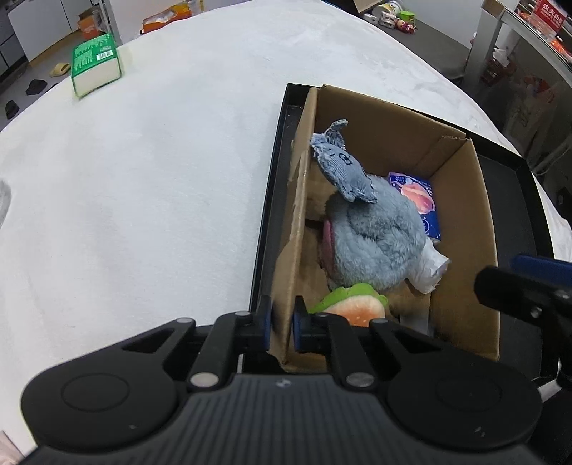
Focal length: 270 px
Query: What's the camera's distance to the spot at pixel (111, 124)? No need to be exact. Say it as you would aloud.
Result: thirty centimetres
Query: I need the depth offset of the spot at pixel (393, 42) relative to the spot at pixel (103, 391), please. No need to be exact. Say it as you would aloud.
Result: thirty-seven centimetres
Query: What depth does the camera see the spot at pixel (204, 322) at? No need to be exact. Say it as you would aloud.
Result: twenty-one centimetres
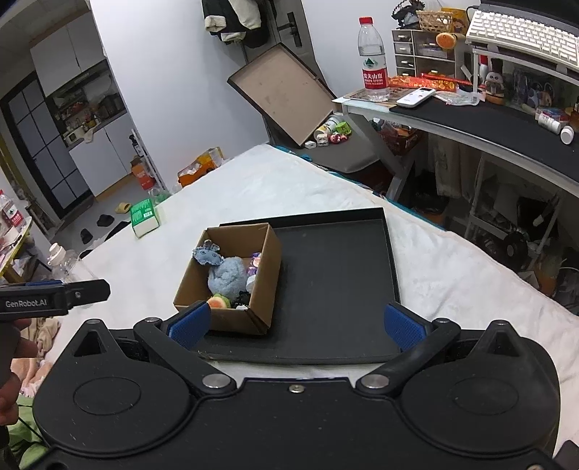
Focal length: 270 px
Query: What's the camera's distance to the spot at pixel (227, 114)? No need to be exact. Say it as you would aloud.
Result: one hundred seventy-nine centimetres
Query: I need the depth offset of the spot at pixel (178, 243) relative to the spot at pixel (285, 313), please. No need to be exact. Say it as you would aloud.
Result: twenty-five centimetres
Query: What depth does the camera see the spot at pixel (510, 188) at? No need to be exact. Say it as you would aloud.
Result: seventy-three centimetres
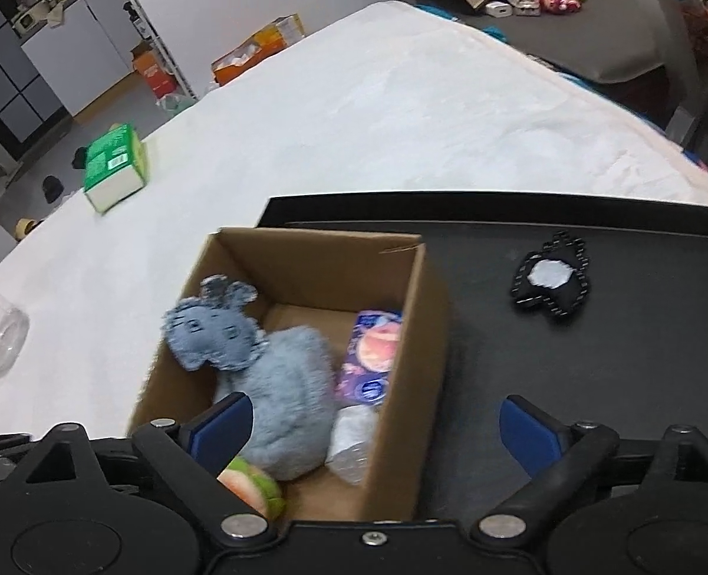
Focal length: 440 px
Query: What's the camera's distance to the spot at pixel (555, 19)? No need to be exact. Say it as you would aloud.
Result: fifty-eight centimetres
Query: I need the depth offset of the spot at pixel (18, 151) relative to the spot at pixel (391, 91), please. No need to be exact. Say it as you would aloud.
Result: one hundred ninety-nine centimetres
Query: What depth does the camera see the spot at pixel (451, 186) at? No need to be exact. Say it as you would aloud.
Result: thirty-nine centimetres
